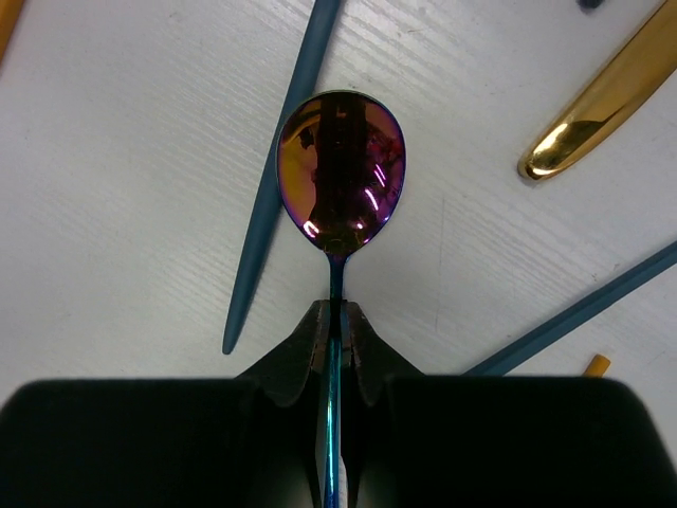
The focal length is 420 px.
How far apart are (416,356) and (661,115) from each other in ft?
0.370

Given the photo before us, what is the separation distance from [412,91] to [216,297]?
0.097 meters

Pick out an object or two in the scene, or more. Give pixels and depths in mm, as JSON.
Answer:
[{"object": "purple spoon", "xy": [340, 176], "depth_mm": 123}]

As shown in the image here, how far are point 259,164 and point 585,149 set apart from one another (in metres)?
0.105

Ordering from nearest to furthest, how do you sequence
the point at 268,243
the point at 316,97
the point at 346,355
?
the point at 346,355
the point at 316,97
the point at 268,243

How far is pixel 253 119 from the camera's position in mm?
136

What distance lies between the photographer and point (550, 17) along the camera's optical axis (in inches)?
4.97

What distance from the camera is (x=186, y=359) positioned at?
0.157 m

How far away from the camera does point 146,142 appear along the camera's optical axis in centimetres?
13.9

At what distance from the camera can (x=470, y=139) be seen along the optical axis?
135 mm

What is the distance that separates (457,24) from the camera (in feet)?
0.418

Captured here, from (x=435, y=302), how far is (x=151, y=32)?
13.0 centimetres

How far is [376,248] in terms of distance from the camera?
0.144 meters

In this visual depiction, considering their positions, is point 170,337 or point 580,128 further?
point 170,337

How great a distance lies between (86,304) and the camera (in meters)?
0.153

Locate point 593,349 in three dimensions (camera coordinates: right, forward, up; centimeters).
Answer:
(9.4, 15.0, -3.5)

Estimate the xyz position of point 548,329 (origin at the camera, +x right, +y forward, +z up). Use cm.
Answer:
(7.6, 14.8, -2.8)
